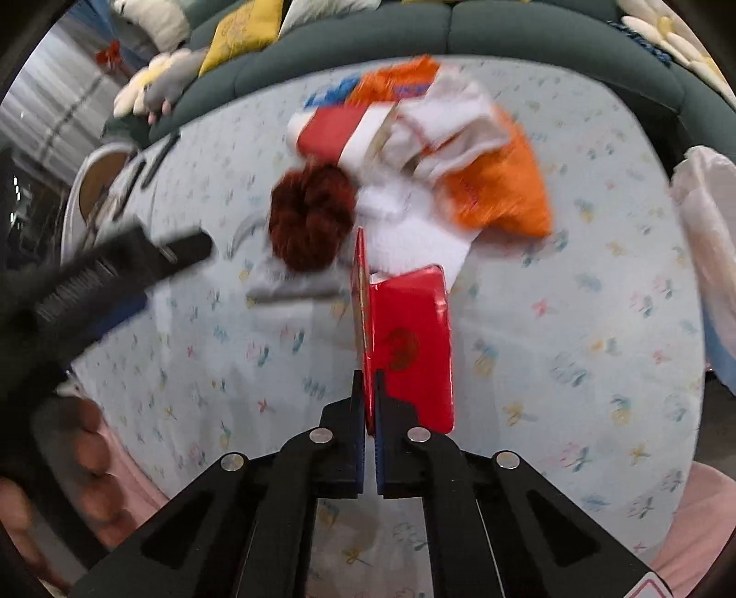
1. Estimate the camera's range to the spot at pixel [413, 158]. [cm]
18.5
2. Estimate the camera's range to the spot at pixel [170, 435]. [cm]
19.3
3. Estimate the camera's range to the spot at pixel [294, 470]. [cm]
6.3
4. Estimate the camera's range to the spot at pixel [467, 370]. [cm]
14.8
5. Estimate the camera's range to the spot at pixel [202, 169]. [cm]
32.0
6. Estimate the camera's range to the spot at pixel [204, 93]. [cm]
71.8
